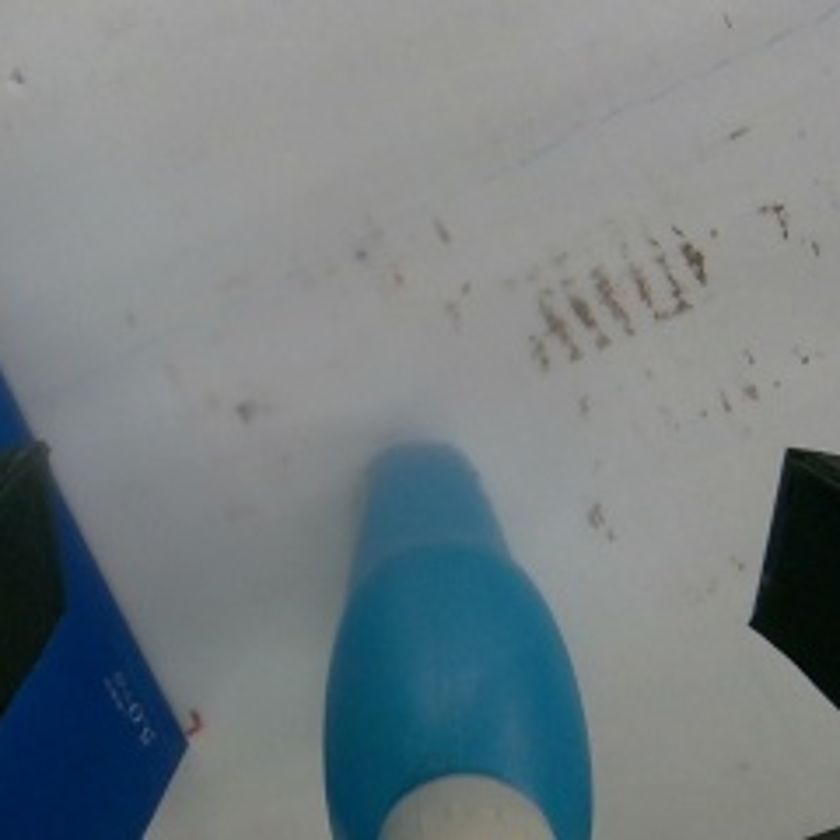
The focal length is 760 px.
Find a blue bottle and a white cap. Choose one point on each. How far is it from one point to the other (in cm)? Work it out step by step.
Blue bottle: pixel (456, 726), depth ~ 13.5 cm
White cap: pixel (460, 806), depth ~ 12.7 cm
Gap across the image ~ 1.0 cm
Depth gap = 13.5 - 12.7 = 0.8 cm
Straight-line distance = sqrt(gap across the image**2 + depth gap**2) = sqrt(1.0**2 + 0.8**2) = 1.3 cm
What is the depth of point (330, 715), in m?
0.152
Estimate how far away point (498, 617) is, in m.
0.145
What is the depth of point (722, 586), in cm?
29.9
